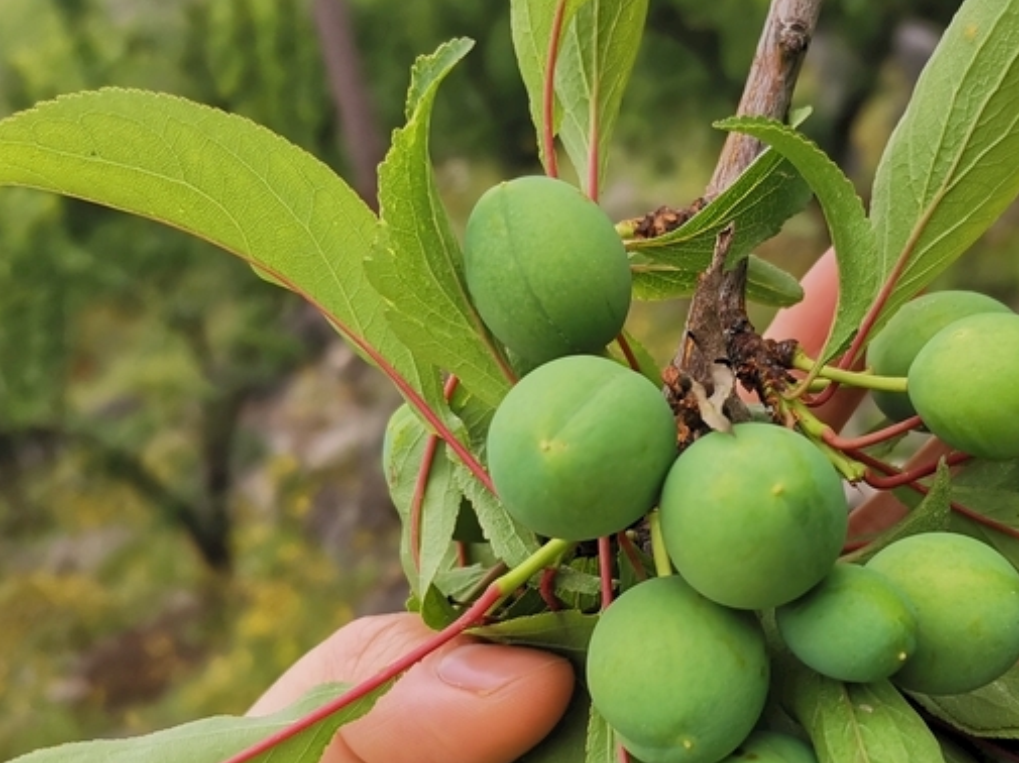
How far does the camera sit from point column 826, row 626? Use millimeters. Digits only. 211
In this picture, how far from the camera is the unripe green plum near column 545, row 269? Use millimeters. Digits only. 212
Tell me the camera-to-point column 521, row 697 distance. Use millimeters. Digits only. 254
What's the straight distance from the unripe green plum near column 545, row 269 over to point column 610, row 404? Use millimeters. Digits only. 22
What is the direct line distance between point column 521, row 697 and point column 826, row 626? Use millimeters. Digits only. 64
